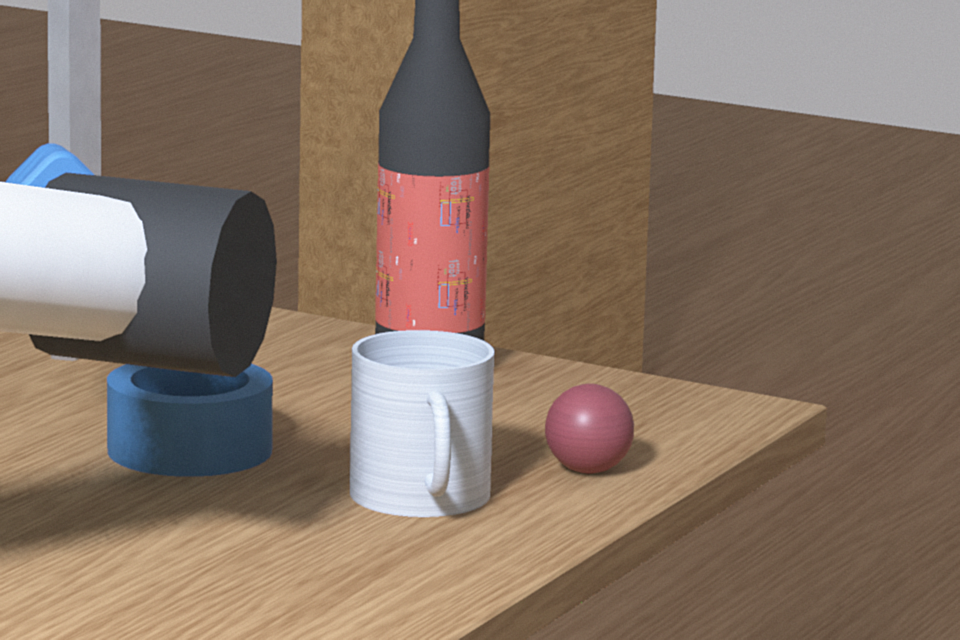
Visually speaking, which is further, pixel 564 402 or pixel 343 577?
pixel 564 402

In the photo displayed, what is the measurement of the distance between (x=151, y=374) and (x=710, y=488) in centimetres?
36.7

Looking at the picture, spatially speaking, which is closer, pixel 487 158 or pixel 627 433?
pixel 627 433

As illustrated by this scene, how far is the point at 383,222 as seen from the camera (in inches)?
88.99

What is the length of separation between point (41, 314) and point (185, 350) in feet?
0.289

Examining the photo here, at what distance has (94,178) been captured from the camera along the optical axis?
1.865 m

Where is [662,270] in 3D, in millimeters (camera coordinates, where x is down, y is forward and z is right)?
(-82, 5527, 304)

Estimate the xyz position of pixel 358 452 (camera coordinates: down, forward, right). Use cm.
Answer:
(8.1, 203.1, -7.4)

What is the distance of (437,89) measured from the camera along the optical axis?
7.301ft

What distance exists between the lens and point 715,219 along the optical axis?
5.877m

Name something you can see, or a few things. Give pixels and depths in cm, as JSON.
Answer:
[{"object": "ball", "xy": [589, 428], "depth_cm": 207.6}]

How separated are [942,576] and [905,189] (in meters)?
2.095

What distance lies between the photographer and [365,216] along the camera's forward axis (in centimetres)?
420.6

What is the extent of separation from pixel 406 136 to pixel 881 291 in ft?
10.770

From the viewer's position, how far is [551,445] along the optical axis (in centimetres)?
209.4

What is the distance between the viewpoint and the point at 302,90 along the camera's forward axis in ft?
13.808

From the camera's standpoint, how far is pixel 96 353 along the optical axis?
1.851 meters

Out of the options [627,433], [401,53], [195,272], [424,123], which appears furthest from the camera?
[401,53]
